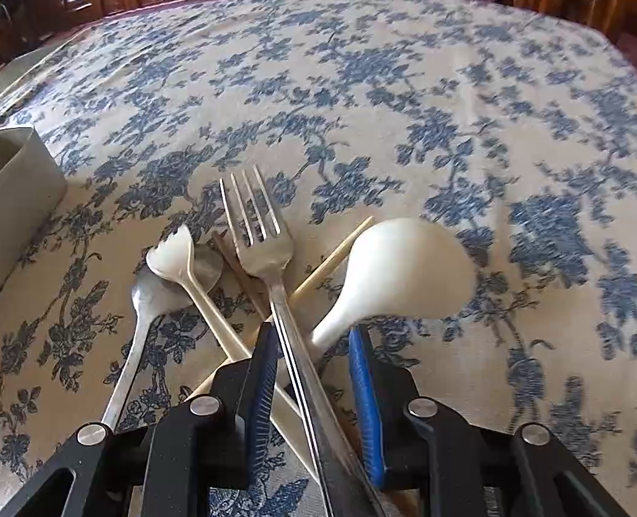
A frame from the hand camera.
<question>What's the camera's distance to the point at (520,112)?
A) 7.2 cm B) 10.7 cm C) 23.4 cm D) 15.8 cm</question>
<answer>C</answer>
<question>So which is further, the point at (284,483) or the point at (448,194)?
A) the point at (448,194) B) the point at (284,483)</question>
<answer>A</answer>
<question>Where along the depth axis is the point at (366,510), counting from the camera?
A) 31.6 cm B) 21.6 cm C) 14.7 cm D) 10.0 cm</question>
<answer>D</answer>
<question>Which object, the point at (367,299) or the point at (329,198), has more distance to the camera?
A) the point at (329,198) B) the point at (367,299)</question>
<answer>A</answer>
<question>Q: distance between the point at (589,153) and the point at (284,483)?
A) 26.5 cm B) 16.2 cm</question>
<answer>A</answer>
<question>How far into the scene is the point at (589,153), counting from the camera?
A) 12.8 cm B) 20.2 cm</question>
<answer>B</answer>
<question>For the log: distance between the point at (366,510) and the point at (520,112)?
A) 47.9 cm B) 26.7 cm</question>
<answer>B</answer>
